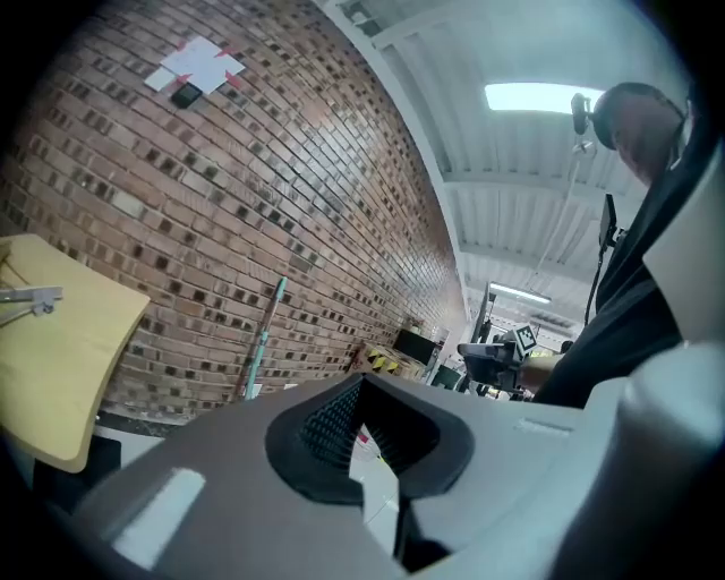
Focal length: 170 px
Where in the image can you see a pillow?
not found
Pixel (x=310, y=346) is less than 2000 mm from camera, true?
yes
distance from camera to the thin pole at (x=262, y=337)?
678 mm
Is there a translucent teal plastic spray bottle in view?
no
